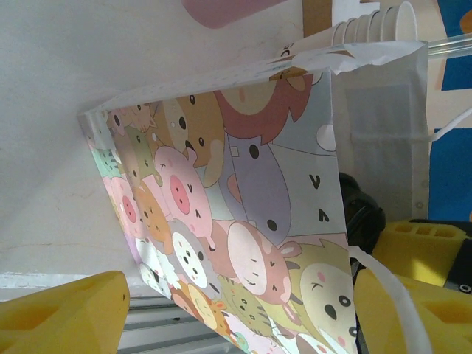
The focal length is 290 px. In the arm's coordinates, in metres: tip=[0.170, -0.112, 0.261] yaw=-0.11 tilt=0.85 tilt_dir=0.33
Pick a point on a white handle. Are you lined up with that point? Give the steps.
White handle: pixel (417, 339)
Going straight down, the gripper lands at: (46, 193)
Gap right in the image ≈ 0.004 m
Gap up in the image ≈ 0.002 m
Image right, in the arm's axes = (cos(yaw), sin(yaw)) = (cos(-0.11), sin(-0.11)) = (0.994, -0.110)
Image up, in the arm's axes = (-sin(yaw), cos(yaw)) = (0.110, 0.994)
Move = gap right * image right + gap up * image up = 0.004 * (0.994, -0.110) + 0.002 * (0.110, 0.994) = (0.004, 0.002) m
Target = tip + move = (0.170, -0.112) + (0.004, 0.002) = (0.174, -0.110) m
Length of the move = sqrt(0.004^2 + 0.002^2) = 0.004 m
Lined up (within 0.02 m)? 0.004 < 0.02, so yes
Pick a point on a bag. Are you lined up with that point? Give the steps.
Bag: pixel (217, 161)
Going straight down, the gripper lands at: (46, 193)
Gap right in the image ≈ 0.033 m
Gap up in the image ≈ 0.036 m
Image right, in the arm's axes = (cos(yaw), sin(yaw)) = (cos(-0.11), sin(-0.11)) = (0.994, -0.110)
Image up, in the arm's axes = (-sin(yaw), cos(yaw)) = (0.110, 0.994)
Move = gap right * image right + gap up * image up = 0.033 * (0.994, -0.110) + 0.036 * (0.110, 0.994) = (0.037, 0.032) m
Target = tip + move = (0.170, -0.112) + (0.037, 0.032) = (0.207, -0.080) m
Length of the move = sqrt(0.037^2 + 0.032^2) = 0.049 m
Lined up (within 0.02 m)? 0.049 >= 0.02, so no
